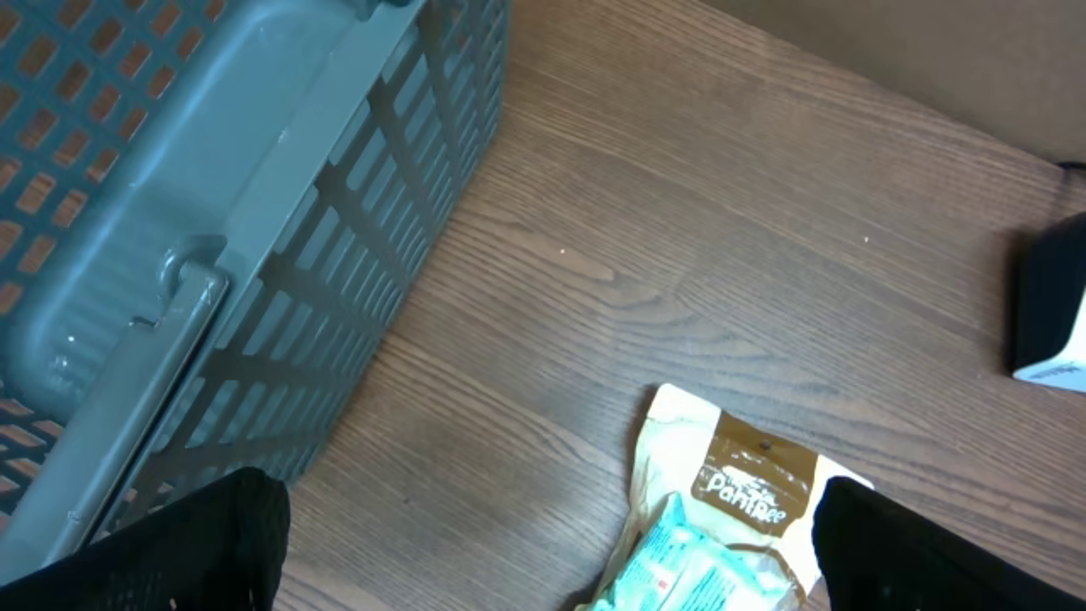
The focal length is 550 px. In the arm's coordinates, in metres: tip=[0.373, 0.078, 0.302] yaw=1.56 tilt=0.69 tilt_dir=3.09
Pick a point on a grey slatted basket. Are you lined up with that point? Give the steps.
Grey slatted basket: pixel (246, 136)
Where the gripper would land, going straight down: (527, 451)
Error right in the image ≈ -0.220 m
Error up in the image ≈ 0.232 m
Image right, in the arm's axes = (cos(yaw), sin(yaw)) = (cos(1.56), sin(1.56)) = (0.011, 1.000)
Image up, in the arm's axes = (-sin(yaw), cos(yaw)) = (-1.000, 0.011)
Move = error right * image right + error up * image up = -0.220 * (0.011, 1.000) + 0.232 * (-1.000, 0.011) = (-0.234, -0.217) m
Target = tip + move = (0.373, 0.078) + (-0.234, -0.217) = (0.139, -0.139) m
Distance to move = sqrt((-0.234)^2 + (-0.217)^2) = 0.319 m
Lined up (within 0.02 m)? 0.319 >= 0.02, so no
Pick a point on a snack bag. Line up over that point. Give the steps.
Snack bag: pixel (730, 482)
Where the gripper would land, going straight down: (527, 451)
Error right in the image ≈ 0.129 m
Error up in the image ≈ -0.018 m
Image right, in the arm's axes = (cos(yaw), sin(yaw)) = (cos(1.56), sin(1.56)) = (0.011, 1.000)
Image up, in the arm's axes = (-sin(yaw), cos(yaw)) = (-1.000, 0.011)
Move = error right * image right + error up * image up = 0.129 * (0.011, 1.000) + (-0.018) * (-1.000, 0.011) = (0.019, 0.129) m
Target = tip + move = (0.373, 0.078) + (0.019, 0.129) = (0.392, 0.207) m
Distance to move = sqrt(0.019^2 + 0.129^2) = 0.130 m
Lined up before moving (within 0.02 m)? 0.130 >= 0.02, so no
